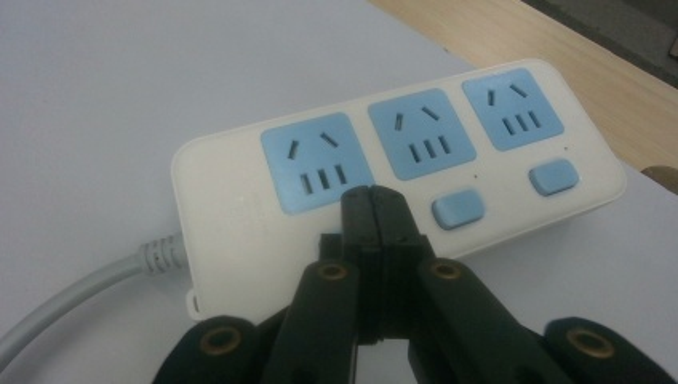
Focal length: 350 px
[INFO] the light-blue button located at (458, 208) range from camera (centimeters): 12.3
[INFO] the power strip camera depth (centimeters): 13.6
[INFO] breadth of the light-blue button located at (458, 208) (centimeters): 1.1
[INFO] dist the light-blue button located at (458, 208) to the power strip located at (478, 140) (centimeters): 3.2
